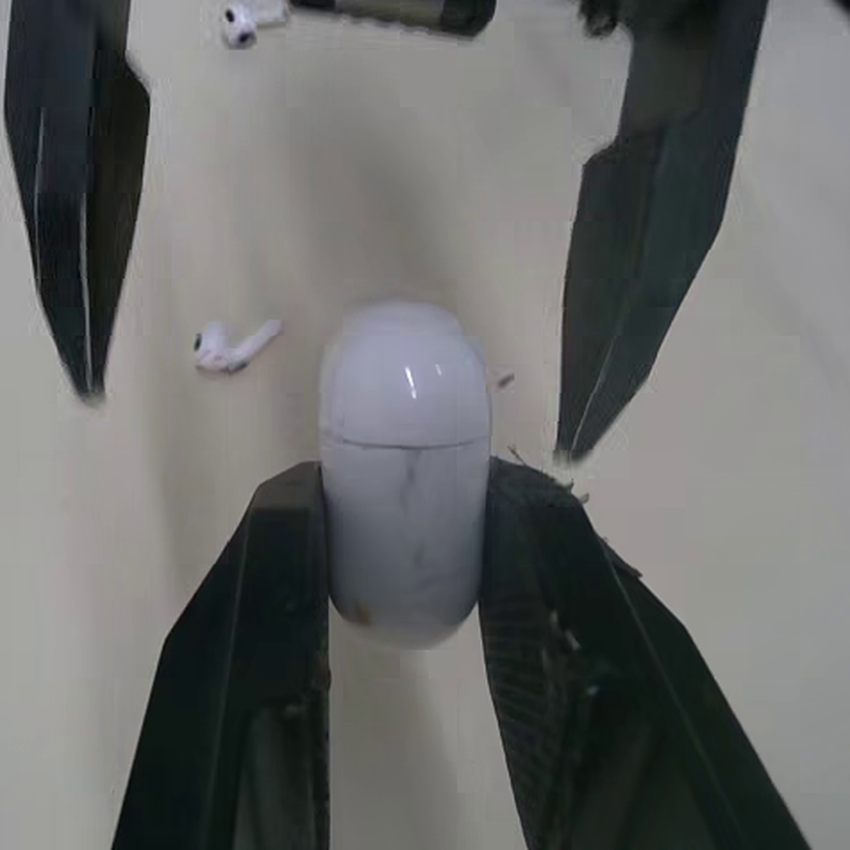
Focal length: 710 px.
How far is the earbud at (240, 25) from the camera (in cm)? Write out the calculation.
Actual span ≈ 2.3 cm
Opposite edges: (222, 25), (275, 25)
Apparent span = 275 − 222 = 53 px
Depth = focal length × actual span ÷ apparent span = 710 × 2.3 ÷ 53 = 30.8 cm
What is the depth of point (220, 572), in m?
0.070
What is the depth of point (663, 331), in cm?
9.6
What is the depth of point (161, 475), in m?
0.215
